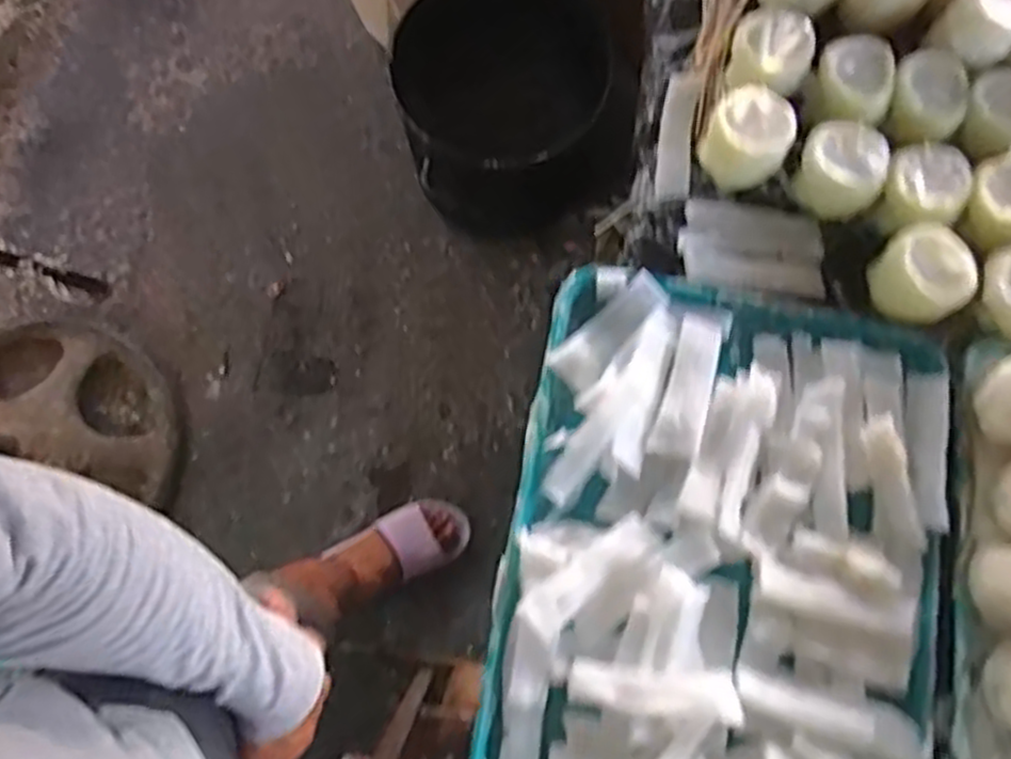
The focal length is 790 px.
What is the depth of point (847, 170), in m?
0.68
